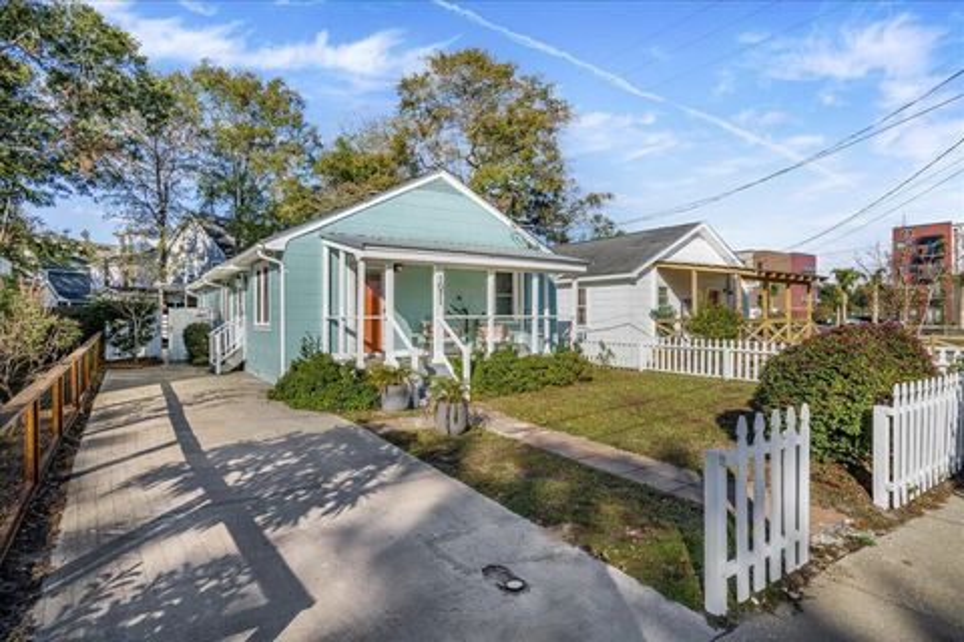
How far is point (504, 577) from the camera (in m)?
3.604
